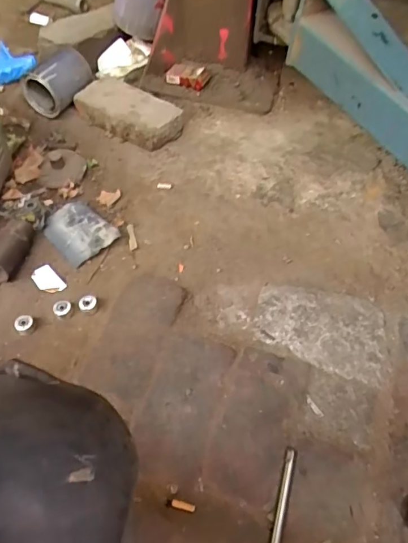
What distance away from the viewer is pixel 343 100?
33.92 inches

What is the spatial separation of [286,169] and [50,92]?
21.86 inches

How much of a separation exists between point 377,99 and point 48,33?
83.8 centimetres

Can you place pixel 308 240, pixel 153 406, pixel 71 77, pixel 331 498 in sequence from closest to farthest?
pixel 331 498
pixel 153 406
pixel 308 240
pixel 71 77

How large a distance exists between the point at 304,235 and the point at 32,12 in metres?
1.026

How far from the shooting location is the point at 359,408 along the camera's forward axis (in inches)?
27.59

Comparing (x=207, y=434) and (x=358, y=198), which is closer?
(x=207, y=434)

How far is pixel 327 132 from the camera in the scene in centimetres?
103.3

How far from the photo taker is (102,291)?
2.716 ft

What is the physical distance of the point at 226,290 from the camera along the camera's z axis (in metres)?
0.854

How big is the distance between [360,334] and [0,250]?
0.647 meters

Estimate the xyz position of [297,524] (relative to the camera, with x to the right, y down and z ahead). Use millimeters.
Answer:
(126, 341, 601)

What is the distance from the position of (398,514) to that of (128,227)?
0.675m

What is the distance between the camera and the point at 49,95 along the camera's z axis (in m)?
1.064

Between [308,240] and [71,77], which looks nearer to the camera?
[308,240]

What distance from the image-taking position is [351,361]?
0.739 m

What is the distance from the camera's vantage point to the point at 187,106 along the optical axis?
1.065 meters

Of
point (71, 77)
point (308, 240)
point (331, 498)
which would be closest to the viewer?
point (331, 498)

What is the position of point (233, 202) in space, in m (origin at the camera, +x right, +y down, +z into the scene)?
(0.062, -0.146, 0.952)

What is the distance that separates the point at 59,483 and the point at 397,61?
81.4cm

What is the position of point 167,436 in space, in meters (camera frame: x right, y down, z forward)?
(-0.055, 0.250, 0.677)

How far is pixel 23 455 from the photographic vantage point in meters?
0.253

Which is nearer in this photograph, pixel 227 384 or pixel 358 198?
pixel 227 384
